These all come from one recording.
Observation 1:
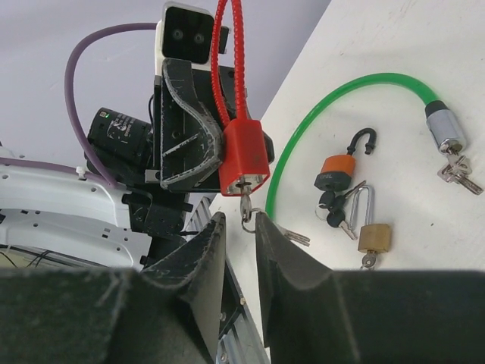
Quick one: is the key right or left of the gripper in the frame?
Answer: right
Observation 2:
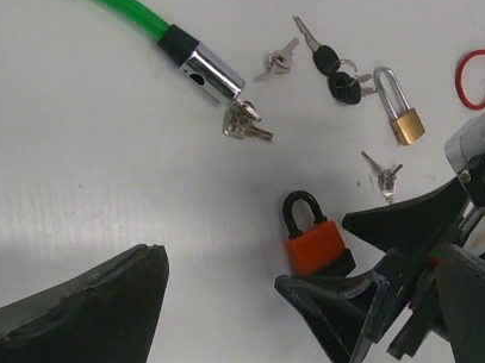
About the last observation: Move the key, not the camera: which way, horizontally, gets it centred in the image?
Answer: left
